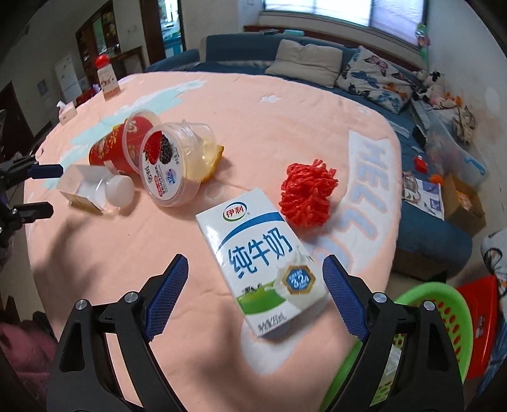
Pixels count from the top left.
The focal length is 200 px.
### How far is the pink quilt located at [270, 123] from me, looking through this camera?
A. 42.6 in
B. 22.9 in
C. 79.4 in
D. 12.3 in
D

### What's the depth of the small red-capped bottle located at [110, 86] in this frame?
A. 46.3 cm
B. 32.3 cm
A

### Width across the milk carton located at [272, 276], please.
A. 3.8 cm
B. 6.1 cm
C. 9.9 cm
B

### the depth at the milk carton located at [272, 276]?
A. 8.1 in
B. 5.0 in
B

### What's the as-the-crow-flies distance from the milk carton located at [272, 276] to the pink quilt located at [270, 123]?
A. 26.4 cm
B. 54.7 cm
A

